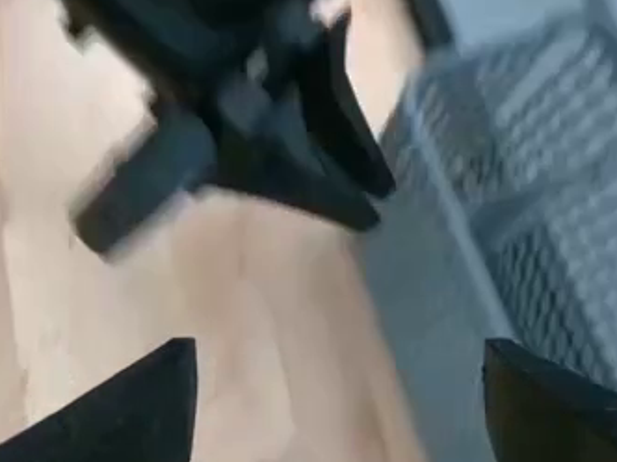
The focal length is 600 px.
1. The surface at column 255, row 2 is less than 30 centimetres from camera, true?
yes
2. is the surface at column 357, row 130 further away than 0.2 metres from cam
yes
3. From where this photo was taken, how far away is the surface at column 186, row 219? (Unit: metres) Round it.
0.37
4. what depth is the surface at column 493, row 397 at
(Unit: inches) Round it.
4
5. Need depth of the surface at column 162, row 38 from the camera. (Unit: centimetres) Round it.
21
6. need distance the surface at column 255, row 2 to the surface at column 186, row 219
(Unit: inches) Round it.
7
